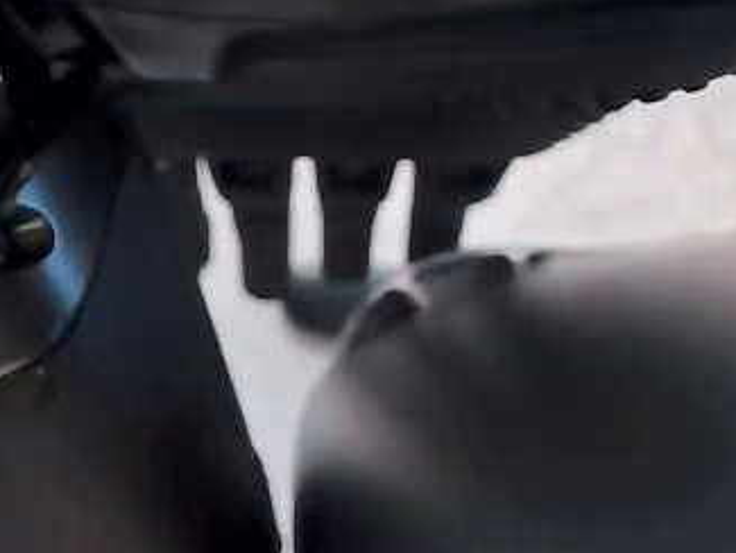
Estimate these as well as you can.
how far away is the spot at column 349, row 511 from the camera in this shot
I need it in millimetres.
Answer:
about 71 mm
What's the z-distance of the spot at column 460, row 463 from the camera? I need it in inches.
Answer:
about 2.8 in
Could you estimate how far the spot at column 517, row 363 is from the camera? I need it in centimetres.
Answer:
about 7.8 cm
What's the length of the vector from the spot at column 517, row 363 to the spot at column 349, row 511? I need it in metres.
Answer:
about 0.025 m
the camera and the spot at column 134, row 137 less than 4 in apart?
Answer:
yes
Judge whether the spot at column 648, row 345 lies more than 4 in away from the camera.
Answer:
no
